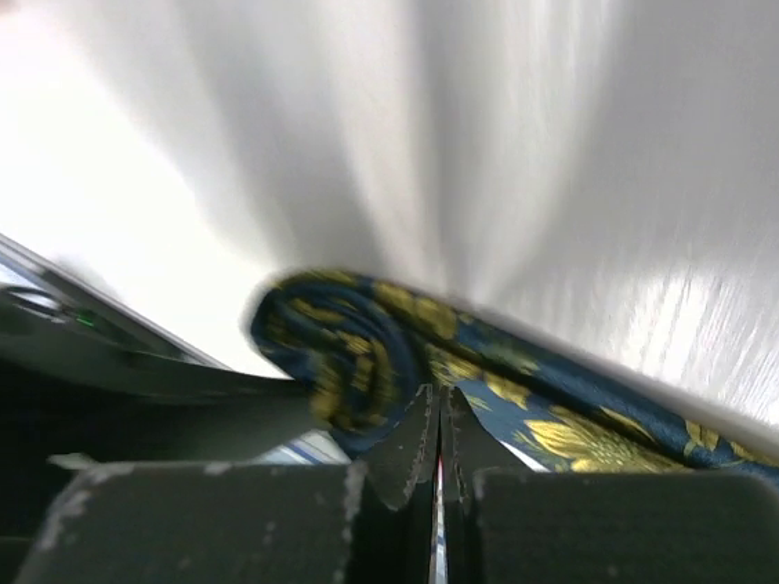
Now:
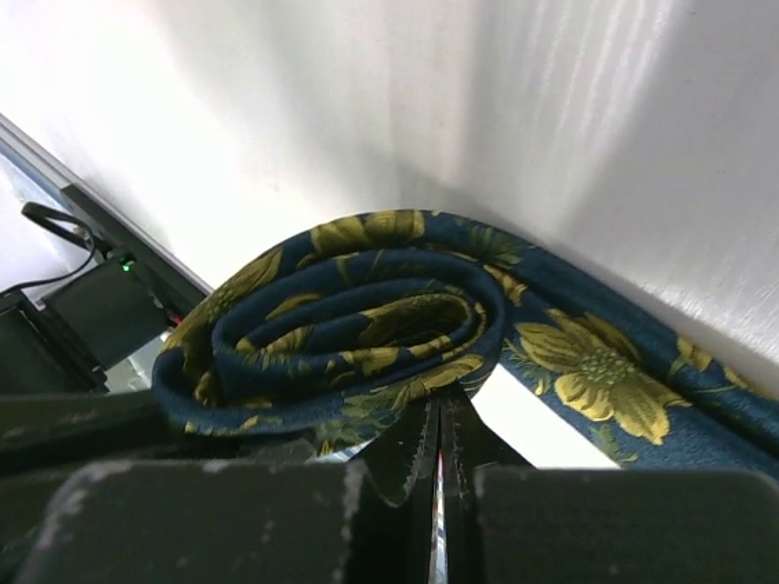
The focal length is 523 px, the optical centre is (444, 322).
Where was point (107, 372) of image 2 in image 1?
hidden
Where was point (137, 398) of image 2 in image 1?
moved
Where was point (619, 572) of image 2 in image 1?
on the gripper
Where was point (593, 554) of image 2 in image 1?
on the gripper
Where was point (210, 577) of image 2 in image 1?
on the gripper
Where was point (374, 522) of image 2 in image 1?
on the gripper
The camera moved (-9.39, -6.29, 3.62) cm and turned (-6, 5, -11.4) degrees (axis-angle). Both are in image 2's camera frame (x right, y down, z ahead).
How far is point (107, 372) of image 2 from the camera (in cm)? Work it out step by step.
In image 1: hidden, so can't triangulate
Depth by eye ≈ 35.7 cm
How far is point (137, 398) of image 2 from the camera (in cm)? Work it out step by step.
In image 1: it moved, so can't triangulate
Depth by eye ≈ 11.9 cm
